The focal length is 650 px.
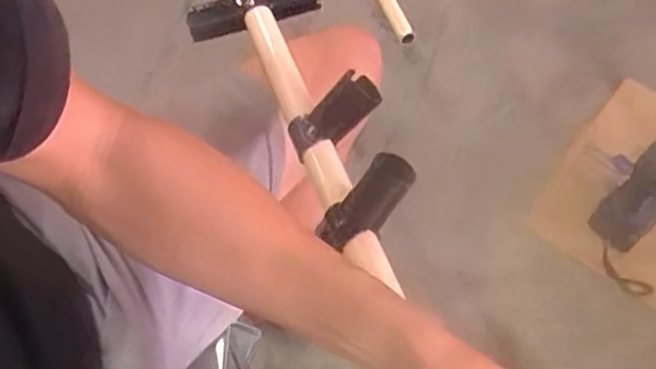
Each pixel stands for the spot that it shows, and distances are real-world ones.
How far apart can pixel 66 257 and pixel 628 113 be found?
101.3 cm

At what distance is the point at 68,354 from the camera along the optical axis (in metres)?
0.46

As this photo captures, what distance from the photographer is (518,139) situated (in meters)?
1.14

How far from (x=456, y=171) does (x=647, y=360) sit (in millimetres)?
407

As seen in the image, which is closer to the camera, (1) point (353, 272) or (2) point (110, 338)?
(1) point (353, 272)

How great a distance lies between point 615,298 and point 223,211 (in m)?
0.83

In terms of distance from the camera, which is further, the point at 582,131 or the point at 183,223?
the point at 582,131

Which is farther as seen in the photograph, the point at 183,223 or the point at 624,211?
the point at 624,211

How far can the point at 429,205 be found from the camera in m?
1.06

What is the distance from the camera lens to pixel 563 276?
3.359 feet

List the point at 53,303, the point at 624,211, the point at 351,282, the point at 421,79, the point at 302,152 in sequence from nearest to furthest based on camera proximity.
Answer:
the point at 351,282, the point at 53,303, the point at 302,152, the point at 624,211, the point at 421,79

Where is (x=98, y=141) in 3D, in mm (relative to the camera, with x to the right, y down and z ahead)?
(-134, -25, 385)

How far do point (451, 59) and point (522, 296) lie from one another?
0.47m

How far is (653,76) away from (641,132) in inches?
10.04

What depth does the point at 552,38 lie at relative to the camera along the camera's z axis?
1375 millimetres

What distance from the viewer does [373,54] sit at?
24.40 inches

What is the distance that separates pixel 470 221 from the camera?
1044 mm

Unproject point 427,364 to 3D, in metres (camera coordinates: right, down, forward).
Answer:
(0.053, 0.095, 0.344)

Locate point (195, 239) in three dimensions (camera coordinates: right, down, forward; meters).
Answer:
(-0.078, 0.032, 0.387)

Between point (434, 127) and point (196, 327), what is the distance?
28.40 inches

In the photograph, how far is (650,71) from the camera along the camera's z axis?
1.30 metres

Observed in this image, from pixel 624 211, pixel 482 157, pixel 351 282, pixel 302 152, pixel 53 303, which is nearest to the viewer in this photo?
pixel 351 282

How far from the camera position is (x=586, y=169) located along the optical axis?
3.670ft
